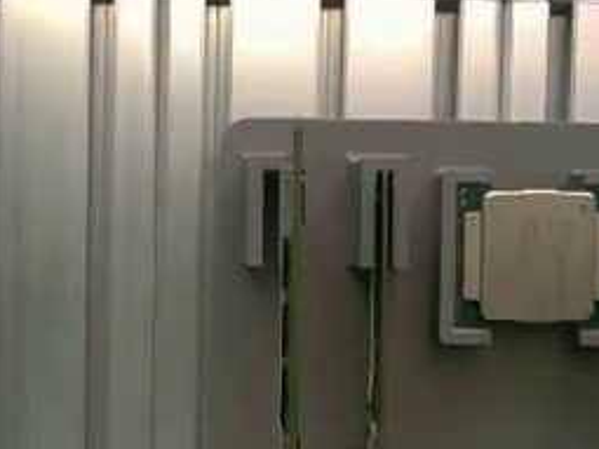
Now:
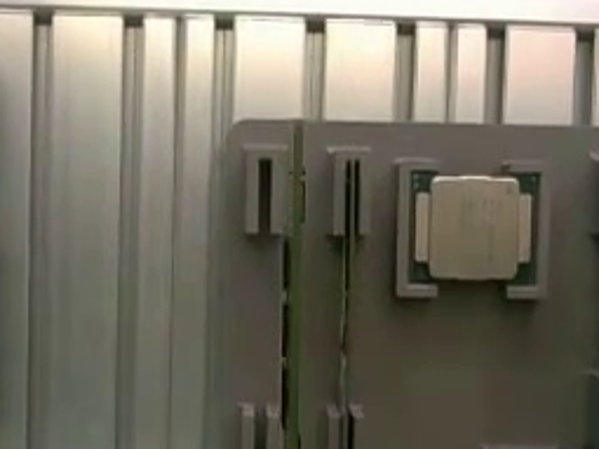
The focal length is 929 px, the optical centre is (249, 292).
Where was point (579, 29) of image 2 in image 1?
out of view
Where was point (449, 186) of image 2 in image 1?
[507, 203]
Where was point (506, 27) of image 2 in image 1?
[573, 0]
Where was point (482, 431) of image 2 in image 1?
out of view
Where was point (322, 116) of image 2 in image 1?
[343, 114]
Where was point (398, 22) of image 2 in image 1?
out of view
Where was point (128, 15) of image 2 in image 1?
out of view
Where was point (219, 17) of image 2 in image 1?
out of view
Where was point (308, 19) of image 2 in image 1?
out of view
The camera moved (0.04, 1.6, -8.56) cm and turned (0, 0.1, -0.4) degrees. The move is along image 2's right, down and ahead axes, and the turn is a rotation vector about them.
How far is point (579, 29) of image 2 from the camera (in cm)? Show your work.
In image 1: out of view, so can't triangulate
Depth by eye ≈ 41.0 cm
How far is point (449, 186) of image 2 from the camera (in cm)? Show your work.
In image 1: (507, 203)
Lens distortion: small
Corrected for the turn = (507, 203) rotated by (0, -0.1, 0.4) degrees = (506, 205)
Shift in x = 506 - 449 = 57 px
Pixels from centre = 506 - 249 = 257 px
Depth = (focal length * move right - pixels from centre * move ahead) / shift = (929 * 0.04 - 257 * (-8.56)) / 57 = (37.16 - (-2199.92)) / 57 = 2237.08 / 57 = 39.2 cm
